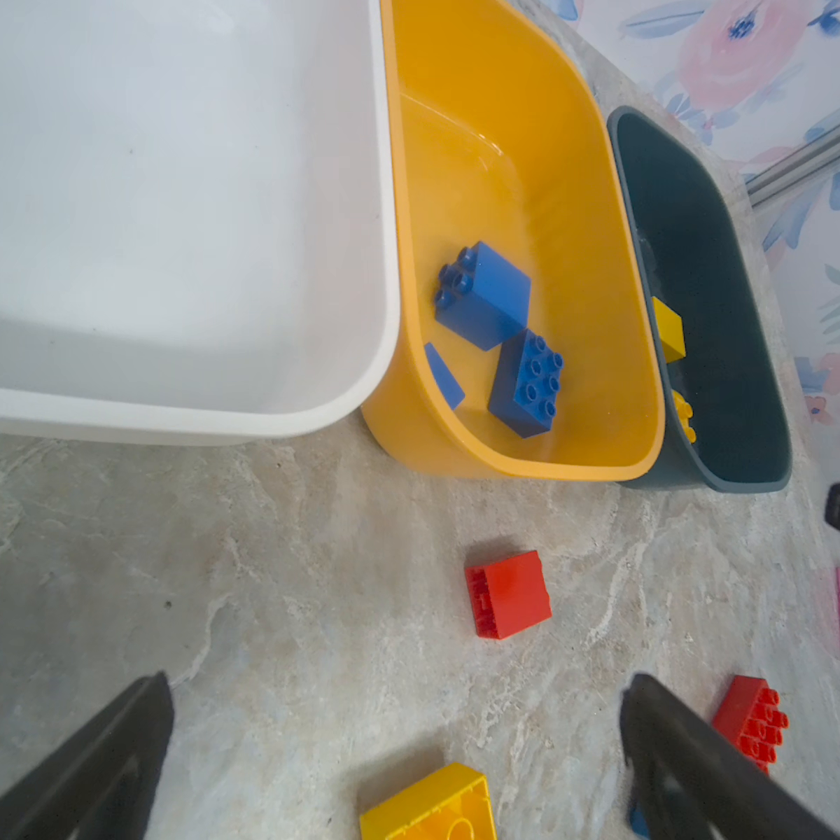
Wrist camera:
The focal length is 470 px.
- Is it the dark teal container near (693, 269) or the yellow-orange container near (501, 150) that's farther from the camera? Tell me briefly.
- The dark teal container, it's more distant.
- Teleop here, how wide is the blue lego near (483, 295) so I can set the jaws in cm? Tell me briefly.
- Just about 5 centimeters.
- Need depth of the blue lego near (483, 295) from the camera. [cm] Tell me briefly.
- Close to 24 centimeters.
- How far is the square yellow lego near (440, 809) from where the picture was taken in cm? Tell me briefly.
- Depth: 17 centimeters.
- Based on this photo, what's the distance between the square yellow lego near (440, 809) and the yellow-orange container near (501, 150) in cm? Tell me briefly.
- About 35 centimeters apart.
